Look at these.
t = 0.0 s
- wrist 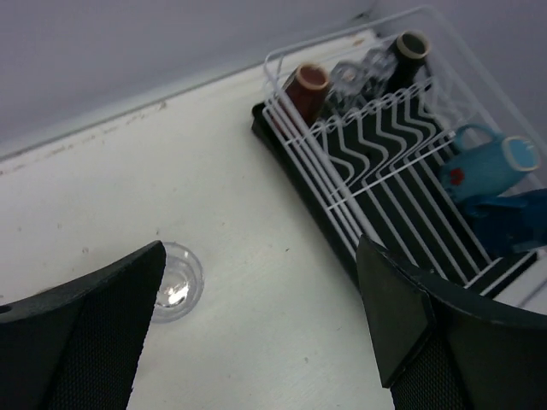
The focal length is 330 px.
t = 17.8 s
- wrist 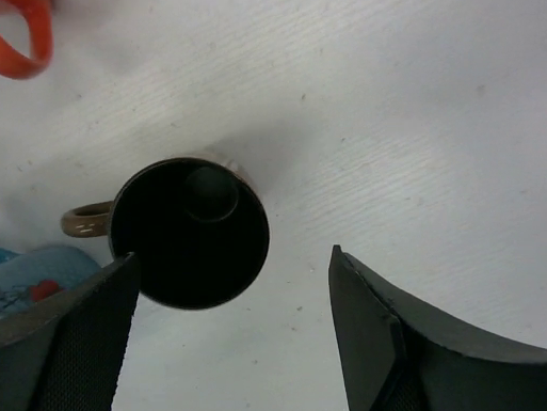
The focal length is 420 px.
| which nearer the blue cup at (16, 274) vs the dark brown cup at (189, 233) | The blue cup. |
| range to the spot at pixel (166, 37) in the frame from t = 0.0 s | 43.9 cm. |
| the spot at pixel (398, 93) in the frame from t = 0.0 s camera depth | 53.7 cm. |
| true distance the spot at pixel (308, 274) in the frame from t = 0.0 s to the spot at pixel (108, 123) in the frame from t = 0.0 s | 36.0 cm. |
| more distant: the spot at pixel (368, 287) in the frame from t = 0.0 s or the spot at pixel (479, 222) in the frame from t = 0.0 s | The spot at pixel (479, 222) in the frame from t = 0.0 s. |
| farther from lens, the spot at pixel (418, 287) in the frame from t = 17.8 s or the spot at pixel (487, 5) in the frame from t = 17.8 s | The spot at pixel (418, 287) in the frame from t = 17.8 s. |
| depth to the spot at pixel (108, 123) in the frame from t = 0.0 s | 47.8 cm. |
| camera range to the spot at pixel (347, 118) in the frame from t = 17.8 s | 24.5 cm. |
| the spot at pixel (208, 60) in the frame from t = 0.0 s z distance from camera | 52.6 cm. |
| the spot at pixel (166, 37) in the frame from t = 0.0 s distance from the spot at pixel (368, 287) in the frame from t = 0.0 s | 44.0 cm. |
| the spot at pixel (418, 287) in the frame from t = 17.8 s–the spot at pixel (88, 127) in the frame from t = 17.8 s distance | 23.1 cm. |
